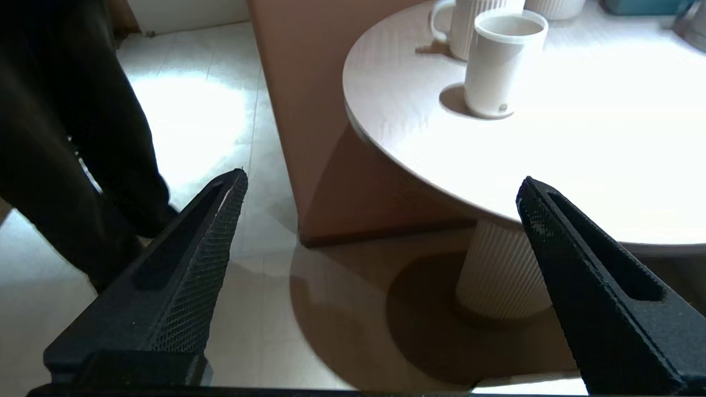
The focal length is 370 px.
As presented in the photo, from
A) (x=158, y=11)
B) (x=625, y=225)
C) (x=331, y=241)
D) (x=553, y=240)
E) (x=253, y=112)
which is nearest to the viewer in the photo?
(x=553, y=240)

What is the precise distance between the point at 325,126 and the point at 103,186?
2.116ft

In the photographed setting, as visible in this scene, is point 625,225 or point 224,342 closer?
point 625,225

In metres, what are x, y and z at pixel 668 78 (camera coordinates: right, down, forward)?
(0.420, -0.160, 0.491)

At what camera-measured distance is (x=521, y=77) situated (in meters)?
0.411

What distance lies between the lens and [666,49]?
0.547 meters

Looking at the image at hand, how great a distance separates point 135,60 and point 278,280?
6.098 ft

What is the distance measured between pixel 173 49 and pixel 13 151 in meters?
1.850

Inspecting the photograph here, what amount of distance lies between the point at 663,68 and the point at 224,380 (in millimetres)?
1095

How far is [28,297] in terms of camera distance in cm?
115.3

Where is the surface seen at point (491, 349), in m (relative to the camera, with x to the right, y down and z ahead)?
(0.368, 0.404, 0.977)

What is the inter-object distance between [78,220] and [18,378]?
54.6 cm

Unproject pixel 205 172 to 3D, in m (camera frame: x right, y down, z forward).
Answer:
(-0.606, -0.108, 1.500)

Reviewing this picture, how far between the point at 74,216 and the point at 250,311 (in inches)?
20.05

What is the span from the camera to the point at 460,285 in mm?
1010

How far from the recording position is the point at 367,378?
943mm

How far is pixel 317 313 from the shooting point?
106.5cm

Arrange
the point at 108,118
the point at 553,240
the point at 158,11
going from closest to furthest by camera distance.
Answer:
the point at 553,240 < the point at 108,118 < the point at 158,11

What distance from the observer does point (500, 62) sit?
40.0cm

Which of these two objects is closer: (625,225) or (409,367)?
(625,225)

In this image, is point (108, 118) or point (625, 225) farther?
point (108, 118)

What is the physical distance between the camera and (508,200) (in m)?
0.359

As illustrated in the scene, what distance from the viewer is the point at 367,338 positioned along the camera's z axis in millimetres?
1012
